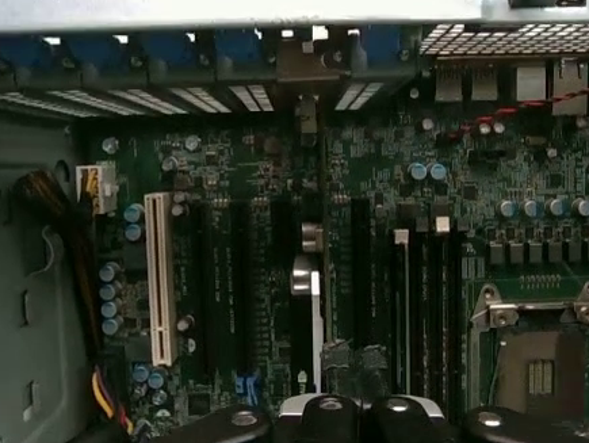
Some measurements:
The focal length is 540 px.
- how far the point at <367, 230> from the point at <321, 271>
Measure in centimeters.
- 6 centimeters
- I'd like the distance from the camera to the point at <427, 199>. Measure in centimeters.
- 27 centimeters
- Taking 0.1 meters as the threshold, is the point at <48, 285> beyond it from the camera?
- yes
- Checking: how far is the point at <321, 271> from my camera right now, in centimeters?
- 22 centimeters
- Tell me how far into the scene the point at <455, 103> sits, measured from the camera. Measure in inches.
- 10 inches
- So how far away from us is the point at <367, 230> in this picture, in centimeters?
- 27 centimeters
